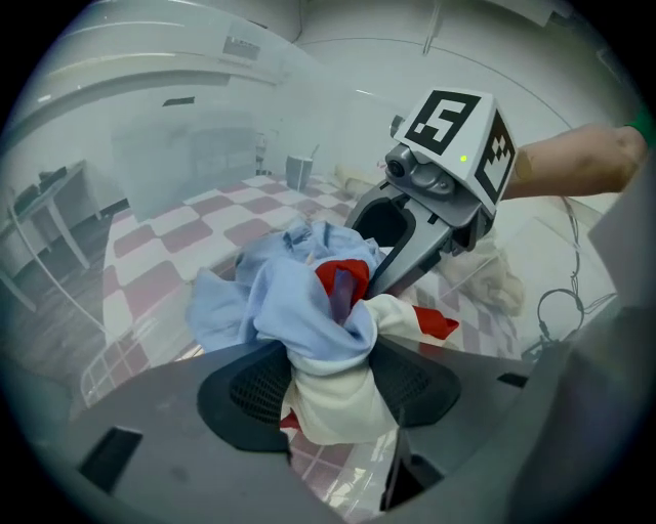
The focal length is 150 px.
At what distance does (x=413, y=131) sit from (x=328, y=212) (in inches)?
12.46

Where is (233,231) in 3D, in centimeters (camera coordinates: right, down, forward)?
(-17.7, -5.4, 24.9)

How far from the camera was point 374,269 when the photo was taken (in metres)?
0.13

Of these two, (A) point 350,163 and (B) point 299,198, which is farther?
(A) point 350,163

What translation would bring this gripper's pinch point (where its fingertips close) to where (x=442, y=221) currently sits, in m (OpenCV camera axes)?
(0.073, -0.083, -0.011)

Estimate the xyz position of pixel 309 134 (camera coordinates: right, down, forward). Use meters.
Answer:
(-0.288, -1.589, 1.606)

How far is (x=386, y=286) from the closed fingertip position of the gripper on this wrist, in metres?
0.05

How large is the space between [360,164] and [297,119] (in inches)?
43.09

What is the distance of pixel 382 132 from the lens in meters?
1.20

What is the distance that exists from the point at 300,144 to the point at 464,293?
2.27 m

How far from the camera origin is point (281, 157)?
1995 mm

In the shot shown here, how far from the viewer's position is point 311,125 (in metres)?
1.53

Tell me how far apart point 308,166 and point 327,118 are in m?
1.68

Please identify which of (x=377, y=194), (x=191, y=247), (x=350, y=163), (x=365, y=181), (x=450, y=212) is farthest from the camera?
(x=350, y=163)

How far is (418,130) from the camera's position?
0.09 m

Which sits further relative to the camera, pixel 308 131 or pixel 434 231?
pixel 308 131

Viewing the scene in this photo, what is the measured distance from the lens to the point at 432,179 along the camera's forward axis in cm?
9.5

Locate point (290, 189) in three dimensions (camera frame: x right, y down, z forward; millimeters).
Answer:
(-125, -216, 433)

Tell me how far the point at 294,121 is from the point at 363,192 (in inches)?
80.30

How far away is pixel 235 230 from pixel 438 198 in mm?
298

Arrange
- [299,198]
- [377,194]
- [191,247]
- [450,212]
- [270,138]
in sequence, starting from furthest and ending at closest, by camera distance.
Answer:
[270,138] > [299,198] > [191,247] > [377,194] > [450,212]

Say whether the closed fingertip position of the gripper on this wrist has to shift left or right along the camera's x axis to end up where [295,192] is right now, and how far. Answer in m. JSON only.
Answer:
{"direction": "left", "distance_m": 0.115}

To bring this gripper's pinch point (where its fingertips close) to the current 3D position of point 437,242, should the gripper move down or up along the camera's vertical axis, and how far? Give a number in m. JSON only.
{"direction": "up", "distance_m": 0.068}

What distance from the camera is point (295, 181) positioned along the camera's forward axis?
1.385ft

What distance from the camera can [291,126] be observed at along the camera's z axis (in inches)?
65.19

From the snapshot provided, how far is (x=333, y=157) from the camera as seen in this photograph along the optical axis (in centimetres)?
159.9

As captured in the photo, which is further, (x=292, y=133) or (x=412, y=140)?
(x=292, y=133)
